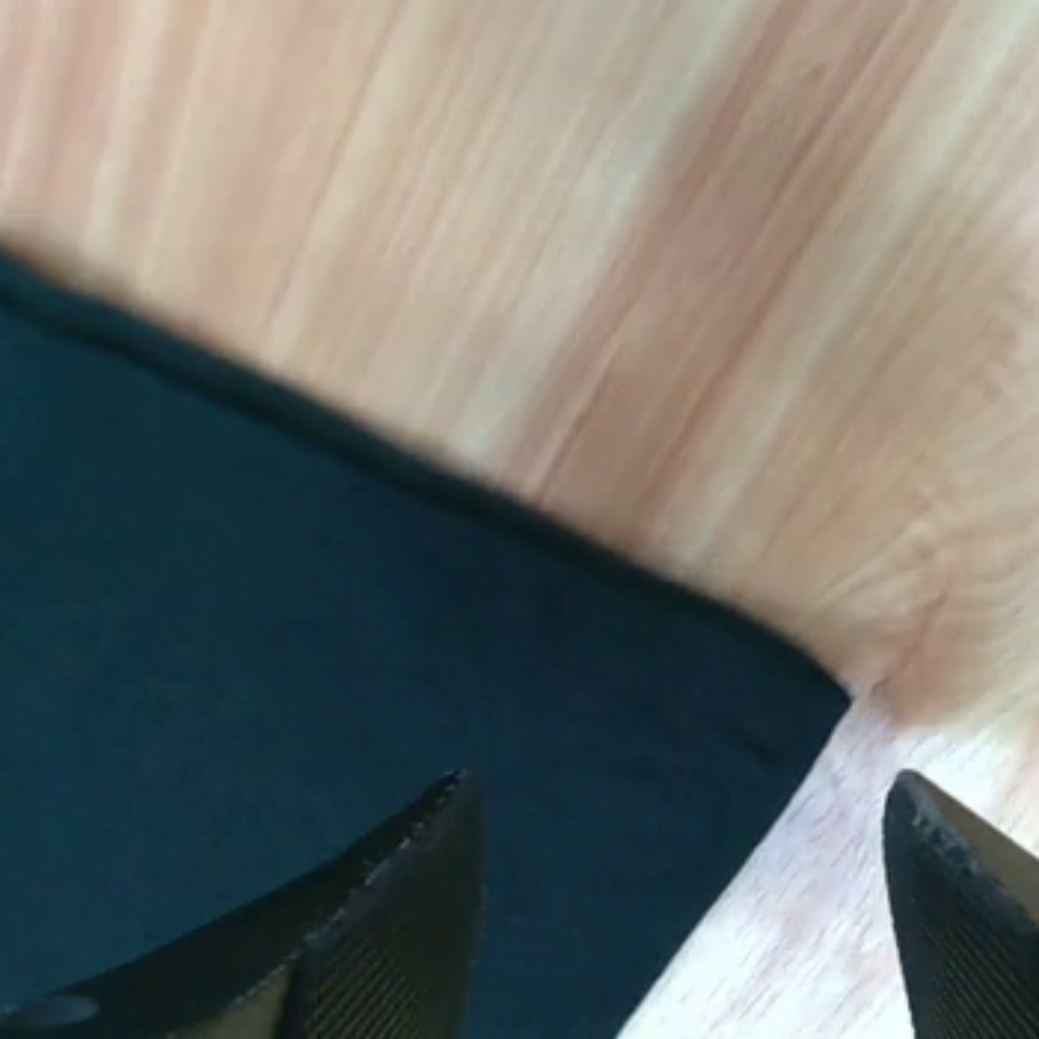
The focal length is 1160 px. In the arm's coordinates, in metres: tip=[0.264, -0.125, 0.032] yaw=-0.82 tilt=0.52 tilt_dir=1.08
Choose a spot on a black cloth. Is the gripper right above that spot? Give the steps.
Black cloth: at (129, 627)
Spot straight below the gripper: (709, 755)
Error right in the picture ≈ -0.090 m
Error up in the picture ≈ 0.015 m
Picture right, in the arm's axes = (cos(yaw), sin(yaw)) = (cos(-0.82), sin(-0.82)) = (0.682, -0.731)
Picture up, in the arm's axes = (-sin(yaw), cos(yaw)) = (0.731, 0.682)
Move = error right · picture right + error up · picture up = -0.090 · (0.682, -0.731) + 0.015 · (0.731, 0.682) = (-0.050, 0.076) m
New position = tip + move = (0.264, -0.125) + (-0.050, 0.076) = (0.214, -0.049) m
Length of the move = √((-0.050)² + 0.076²) = 0.091 m
Lined up (within 0.02 m)? 0.091 ≥ 0.02, so no
